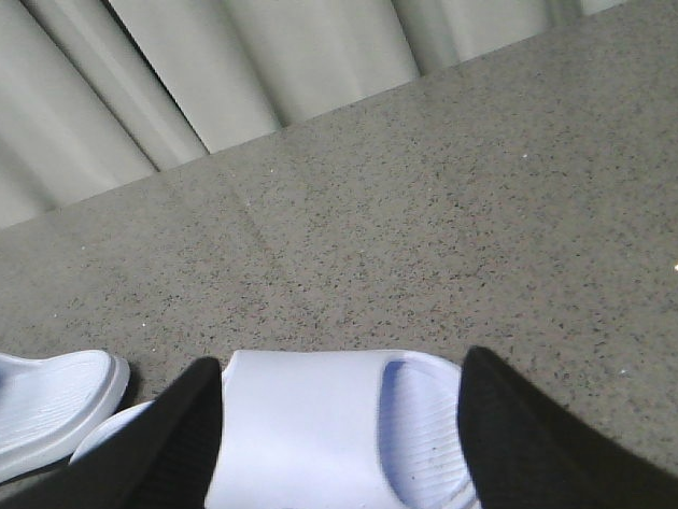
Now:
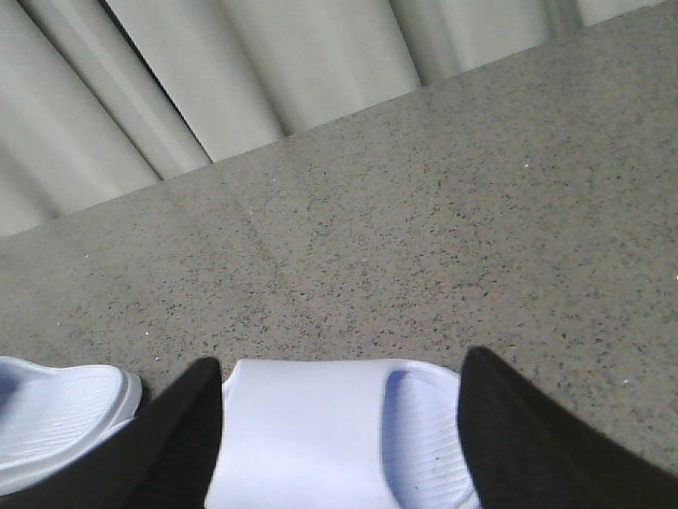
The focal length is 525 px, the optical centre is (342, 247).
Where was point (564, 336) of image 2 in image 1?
[561, 326]
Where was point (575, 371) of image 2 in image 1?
[572, 361]
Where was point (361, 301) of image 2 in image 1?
[358, 292]
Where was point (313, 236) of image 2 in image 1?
[311, 227]
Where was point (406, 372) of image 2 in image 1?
[403, 363]
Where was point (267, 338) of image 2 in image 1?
[264, 329]
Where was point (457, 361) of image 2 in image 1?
[454, 351]
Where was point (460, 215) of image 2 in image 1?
[458, 206]
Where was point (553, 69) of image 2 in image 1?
[552, 59]
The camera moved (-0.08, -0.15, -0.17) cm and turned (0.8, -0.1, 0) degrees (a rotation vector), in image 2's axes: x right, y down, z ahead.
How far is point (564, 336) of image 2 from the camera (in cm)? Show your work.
Same point in image 1: (561, 326)
Lens distortion: small
Corrected for the turn = (561, 326) rotated by (-0.8, 0.1, 0) degrees = (563, 334)
Disparity in y = 334 - 336 = -2 px, too small to triangulate
Depth ≈ 28.0 cm
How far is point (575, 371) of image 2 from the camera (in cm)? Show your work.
Same point in image 1: (572, 361)
Lens distortion: small
Corrected for the turn = (572, 361) rotated by (-0.8, 0.1, 0) degrees = (574, 369)
Disparity in y = 369 - 371 = -2 px, too small to triangulate
Depth ≈ 26.3 cm
